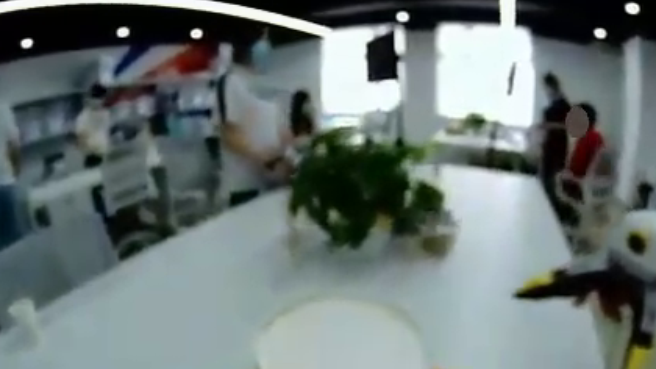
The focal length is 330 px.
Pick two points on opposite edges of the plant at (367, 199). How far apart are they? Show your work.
True span ≈ 23.9 cm
Edge pixels: (367, 139), (367, 236)
Span in the image = 236 − 139 = 97 px
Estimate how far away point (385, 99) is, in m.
5.25
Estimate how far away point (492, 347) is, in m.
0.51
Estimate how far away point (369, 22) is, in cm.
503.1
